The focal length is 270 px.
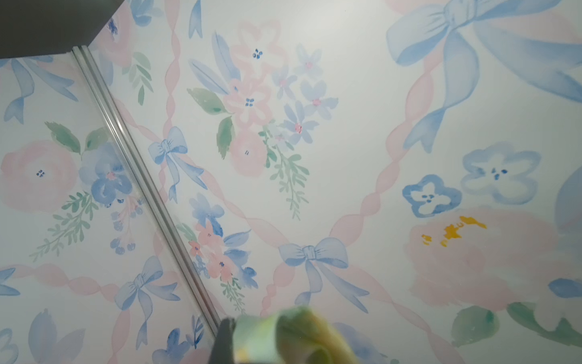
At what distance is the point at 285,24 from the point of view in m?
0.396

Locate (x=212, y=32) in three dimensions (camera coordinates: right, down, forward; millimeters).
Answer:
(-138, -242, 446)

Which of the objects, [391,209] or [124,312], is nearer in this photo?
[391,209]

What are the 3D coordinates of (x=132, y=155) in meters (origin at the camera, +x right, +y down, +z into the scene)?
(-0.418, -0.064, 0.644)

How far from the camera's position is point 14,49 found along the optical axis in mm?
460

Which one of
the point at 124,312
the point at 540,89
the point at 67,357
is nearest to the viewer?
the point at 540,89

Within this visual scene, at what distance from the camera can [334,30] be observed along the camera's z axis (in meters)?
0.376

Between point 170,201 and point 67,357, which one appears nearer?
point 67,357

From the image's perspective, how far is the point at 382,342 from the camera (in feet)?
1.806

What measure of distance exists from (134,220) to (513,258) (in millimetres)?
725

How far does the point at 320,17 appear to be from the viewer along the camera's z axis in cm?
37.6

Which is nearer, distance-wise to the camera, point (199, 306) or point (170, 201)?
point (170, 201)

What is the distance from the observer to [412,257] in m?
0.458

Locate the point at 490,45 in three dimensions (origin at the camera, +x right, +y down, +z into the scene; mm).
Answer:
(200, -133, 326)

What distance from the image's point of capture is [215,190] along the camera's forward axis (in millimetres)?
592

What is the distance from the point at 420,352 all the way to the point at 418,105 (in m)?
0.399

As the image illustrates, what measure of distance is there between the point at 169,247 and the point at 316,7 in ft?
2.136

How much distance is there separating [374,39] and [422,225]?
24.9 cm

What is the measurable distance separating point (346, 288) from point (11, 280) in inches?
24.88

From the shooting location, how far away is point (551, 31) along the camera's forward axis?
12.07 inches

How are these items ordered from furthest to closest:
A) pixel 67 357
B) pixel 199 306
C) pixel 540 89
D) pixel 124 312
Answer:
1. pixel 199 306
2. pixel 124 312
3. pixel 67 357
4. pixel 540 89

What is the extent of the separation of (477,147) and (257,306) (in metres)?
0.558

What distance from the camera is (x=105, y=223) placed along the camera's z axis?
579mm
